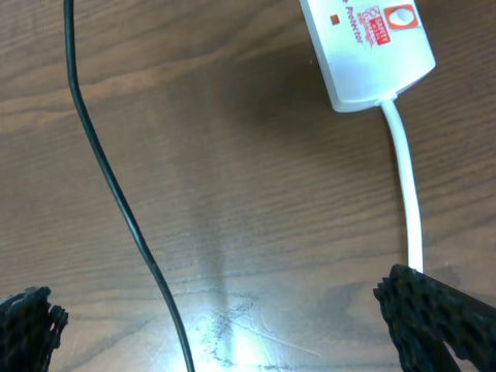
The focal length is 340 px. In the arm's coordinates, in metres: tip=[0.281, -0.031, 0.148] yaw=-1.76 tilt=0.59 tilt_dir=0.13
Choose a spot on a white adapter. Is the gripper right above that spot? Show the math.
White adapter: pixel (375, 57)
Going straight down, the gripper lands at: (247, 258)
Error right in the picture ≈ 0.086 m
Error up in the picture ≈ 0.132 m
Picture right, in the arm's axes = (cos(yaw), sin(yaw)) = (cos(-1.76), sin(-1.76)) = (-0.188, -0.982)
Picture up, in the arm's axes = (-sin(yaw), cos(yaw)) = (0.982, -0.188)
Move = error right × picture right + error up × picture up = 0.086 × (-0.188, -0.982) + 0.132 × (0.982, -0.188) = (0.113, -0.109) m
Goal = tip + move = (0.281, -0.031) + (0.113, -0.109) = (0.394, -0.140) m
Length of the move = √(0.113² + (-0.109)²) = 0.157 m
Lined up (within 0.02 m)? 0.157 ≥ 0.02, so no
